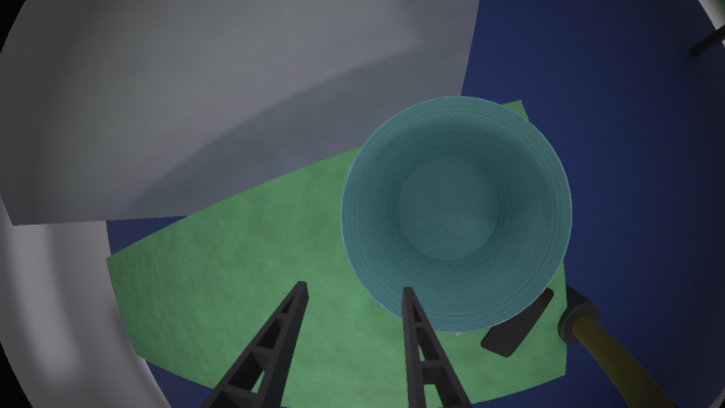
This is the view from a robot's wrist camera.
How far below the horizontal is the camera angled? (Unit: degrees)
Approximately 74 degrees.
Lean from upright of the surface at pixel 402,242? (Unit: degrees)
Approximately 10 degrees.
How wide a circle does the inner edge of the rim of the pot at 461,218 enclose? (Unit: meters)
Approximately 0.213 meters.
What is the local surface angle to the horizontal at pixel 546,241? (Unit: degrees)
Approximately 83 degrees.
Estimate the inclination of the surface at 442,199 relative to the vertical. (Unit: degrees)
Approximately 90 degrees.
